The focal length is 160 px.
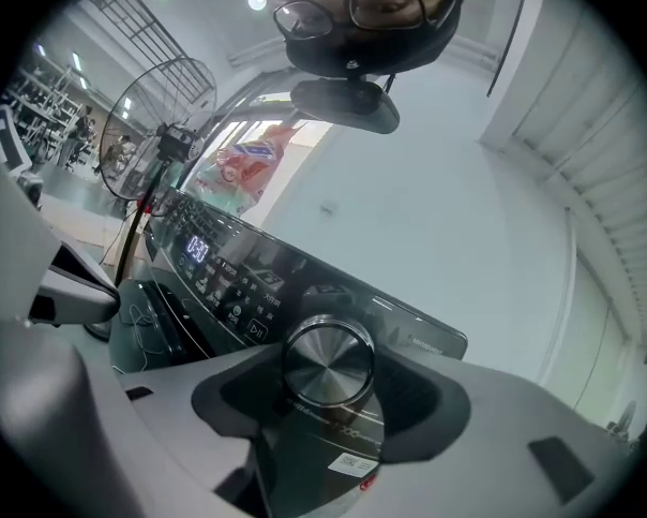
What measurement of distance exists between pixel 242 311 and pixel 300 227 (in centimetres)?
96.7

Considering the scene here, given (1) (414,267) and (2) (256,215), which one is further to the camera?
(2) (256,215)

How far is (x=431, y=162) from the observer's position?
3.059 feet

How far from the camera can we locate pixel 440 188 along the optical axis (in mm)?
884

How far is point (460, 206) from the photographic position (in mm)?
831

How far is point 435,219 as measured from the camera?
2.814 ft

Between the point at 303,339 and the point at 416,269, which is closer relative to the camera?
the point at 303,339

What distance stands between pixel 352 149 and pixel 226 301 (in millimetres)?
1337

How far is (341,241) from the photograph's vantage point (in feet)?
3.190

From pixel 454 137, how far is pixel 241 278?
1727mm

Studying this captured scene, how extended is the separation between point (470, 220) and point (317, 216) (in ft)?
3.286

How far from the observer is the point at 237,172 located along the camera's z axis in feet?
0.830

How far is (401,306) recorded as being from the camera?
0.107 meters

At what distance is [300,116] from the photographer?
1830 mm

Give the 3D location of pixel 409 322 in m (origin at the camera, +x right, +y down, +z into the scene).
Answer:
(0.062, 0.045, 0.103)

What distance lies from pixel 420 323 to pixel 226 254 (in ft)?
0.604

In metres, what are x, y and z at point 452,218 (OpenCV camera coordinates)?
(0.800, -0.260, 0.832)

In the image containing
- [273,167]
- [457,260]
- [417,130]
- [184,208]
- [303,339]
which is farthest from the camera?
[417,130]

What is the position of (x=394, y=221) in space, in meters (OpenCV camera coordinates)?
(0.428, -0.229, 0.916)

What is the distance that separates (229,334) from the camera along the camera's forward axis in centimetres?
12.8

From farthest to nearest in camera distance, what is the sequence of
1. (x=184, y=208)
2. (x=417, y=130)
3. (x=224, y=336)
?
(x=417, y=130)
(x=184, y=208)
(x=224, y=336)

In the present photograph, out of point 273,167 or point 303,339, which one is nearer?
point 303,339

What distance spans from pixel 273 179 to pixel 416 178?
4.615 feet
